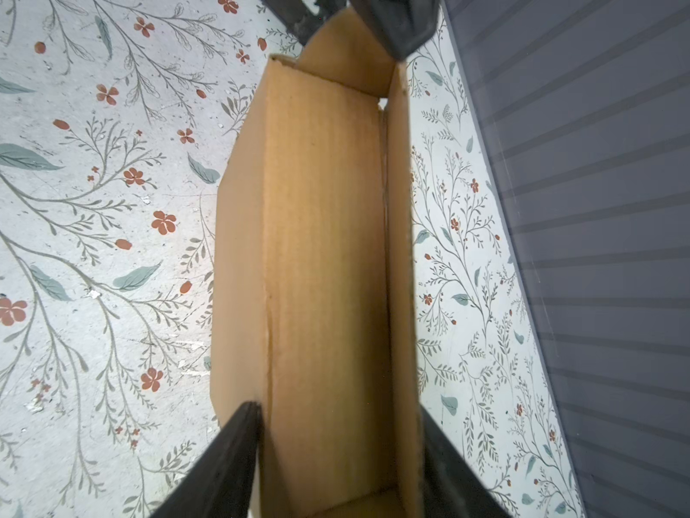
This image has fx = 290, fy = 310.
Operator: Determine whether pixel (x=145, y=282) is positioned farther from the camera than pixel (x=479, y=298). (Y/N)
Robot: N.
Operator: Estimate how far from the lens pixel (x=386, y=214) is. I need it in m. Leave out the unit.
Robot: 0.113
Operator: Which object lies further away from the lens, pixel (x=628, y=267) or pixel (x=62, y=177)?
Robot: pixel (x=628, y=267)
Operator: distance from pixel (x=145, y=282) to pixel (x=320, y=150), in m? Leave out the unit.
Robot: 0.173
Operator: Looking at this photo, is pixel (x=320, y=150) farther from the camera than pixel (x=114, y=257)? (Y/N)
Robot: N.
